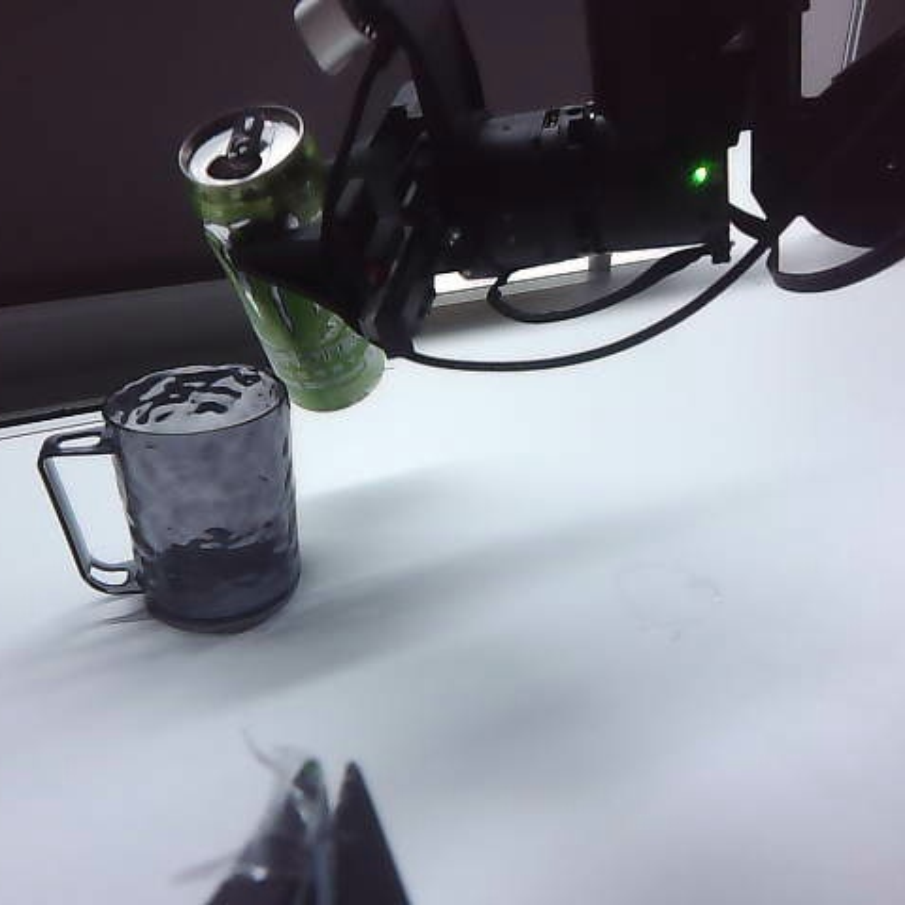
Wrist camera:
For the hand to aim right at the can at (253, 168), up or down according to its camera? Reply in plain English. To line up on the can at (253, 168), the camera view shows the gripper should go up.
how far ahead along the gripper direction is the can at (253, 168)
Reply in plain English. In the gripper's forward direction, the gap from the tips to the can at (253, 168) measures 291 mm.
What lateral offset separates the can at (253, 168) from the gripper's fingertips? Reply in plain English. Taken left-right from the claw, the can at (253, 168) is located 56 mm left.
